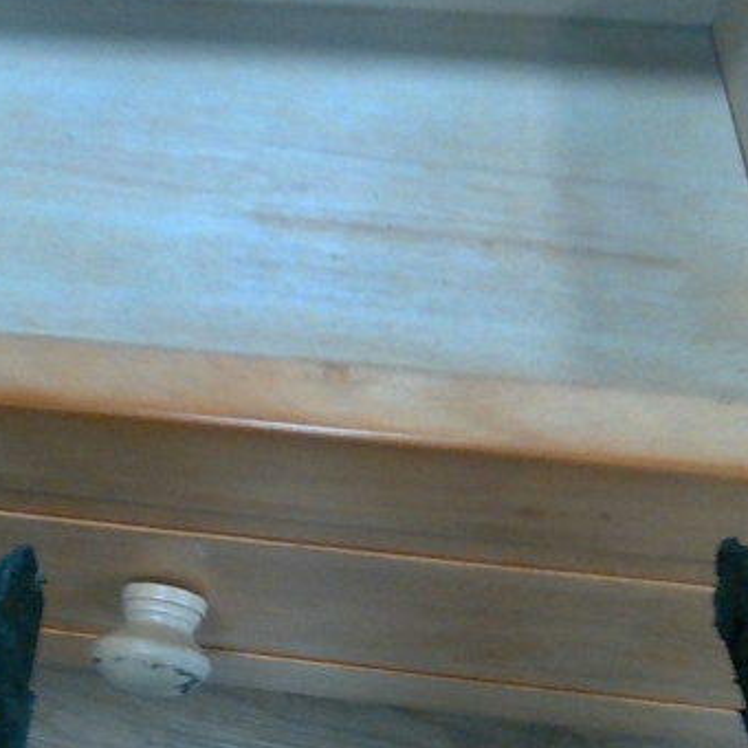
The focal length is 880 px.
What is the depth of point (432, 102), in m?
0.338
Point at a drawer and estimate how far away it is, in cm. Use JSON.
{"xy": [381, 229], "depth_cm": 30.2}
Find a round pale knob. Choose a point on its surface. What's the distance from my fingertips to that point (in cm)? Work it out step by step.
Where the fingertips would meet: at (360, 568), depth ~ 10.0 cm
Round pale knob: at (150, 658), depth ~ 17.6 cm
Ahead = object depth - fingertip depth = 17.6 - 10.0 = 7.6 cm
Right of the fingertips ~ -3.6 cm
Down from the fingertips ~ 3.5 cm
Total distance = sqrt(ahead**2 + right**2 + down**2) = sqrt(7.6**2 + (-3.6)**2 + 3.5**2) = 9.1 cm
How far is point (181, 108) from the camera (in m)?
0.341
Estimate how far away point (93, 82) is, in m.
0.352
